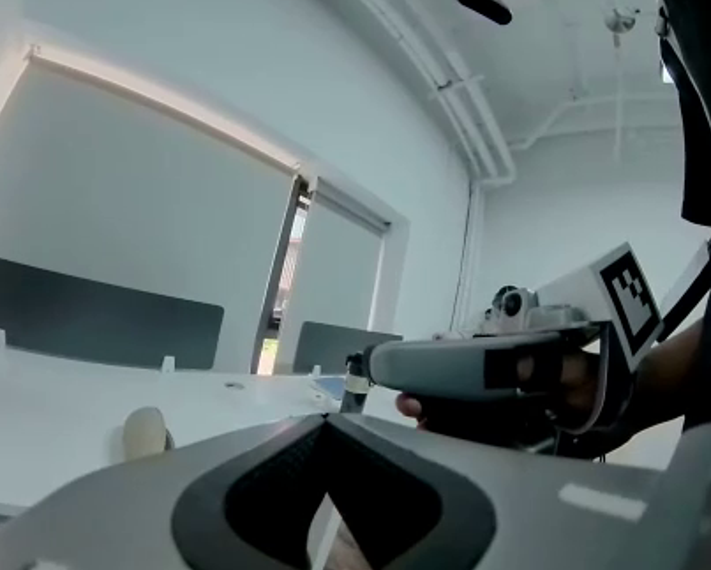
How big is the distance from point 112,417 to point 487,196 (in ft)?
11.506

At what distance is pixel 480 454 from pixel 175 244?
1.118 m

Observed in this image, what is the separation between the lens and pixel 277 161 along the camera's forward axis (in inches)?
47.08

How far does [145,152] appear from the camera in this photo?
0.759 meters

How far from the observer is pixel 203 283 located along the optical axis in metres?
0.988

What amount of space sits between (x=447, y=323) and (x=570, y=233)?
1578 mm

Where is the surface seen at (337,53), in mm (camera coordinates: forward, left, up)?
(1253, 72, 1332)

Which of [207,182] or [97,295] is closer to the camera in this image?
[97,295]

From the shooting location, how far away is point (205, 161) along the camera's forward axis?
3.084 feet

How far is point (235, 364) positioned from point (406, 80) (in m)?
2.263

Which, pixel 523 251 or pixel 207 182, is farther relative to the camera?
pixel 523 251

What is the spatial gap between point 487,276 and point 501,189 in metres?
1.032

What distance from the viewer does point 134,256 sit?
77.9cm

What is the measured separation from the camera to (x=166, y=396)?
22.86 inches

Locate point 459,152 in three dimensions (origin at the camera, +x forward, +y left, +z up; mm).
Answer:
(2483, -1068, 1333)

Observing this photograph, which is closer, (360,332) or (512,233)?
(360,332)

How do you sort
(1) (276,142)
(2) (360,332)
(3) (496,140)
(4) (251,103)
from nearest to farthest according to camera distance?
(4) (251,103), (1) (276,142), (2) (360,332), (3) (496,140)

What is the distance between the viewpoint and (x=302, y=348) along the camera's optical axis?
1125mm

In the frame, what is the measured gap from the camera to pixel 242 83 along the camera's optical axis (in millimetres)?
887

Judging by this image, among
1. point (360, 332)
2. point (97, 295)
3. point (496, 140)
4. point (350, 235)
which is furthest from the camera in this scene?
point (496, 140)

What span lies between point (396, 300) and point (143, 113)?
1.665m

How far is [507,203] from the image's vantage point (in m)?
2.756

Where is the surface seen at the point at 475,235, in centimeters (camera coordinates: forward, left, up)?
(270.7, -127.2, 52.1)
